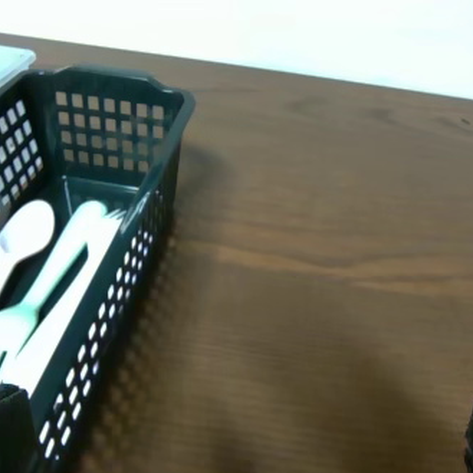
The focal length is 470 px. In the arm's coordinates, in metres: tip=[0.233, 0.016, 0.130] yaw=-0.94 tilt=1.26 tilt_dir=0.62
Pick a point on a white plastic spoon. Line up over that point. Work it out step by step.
White plastic spoon: pixel (25, 236)
Spot straight below the gripper: below the picture
Gap right in the picture ≈ -0.144 m
Gap up in the picture ≈ 0.192 m
Picture right, in the arm's axes = (cos(yaw), sin(yaw)) = (cos(-0.94), sin(-0.94)) = (0.590, -0.808)
Picture up, in the arm's axes = (-sin(yaw), cos(yaw)) = (0.808, 0.590)
Move = gap right × picture right + gap up × picture up = -0.144 × (0.590, -0.808) + 0.192 × (0.808, 0.590) = (0.070, 0.230) m
Goal = tip + move = (0.233, 0.016) + (0.070, 0.230) = (0.303, 0.246) m
Length of the move = √(0.070² + 0.230²) = 0.240 m
Lined up before the move (within 0.02 m)? 0.240 ≥ 0.02, so no
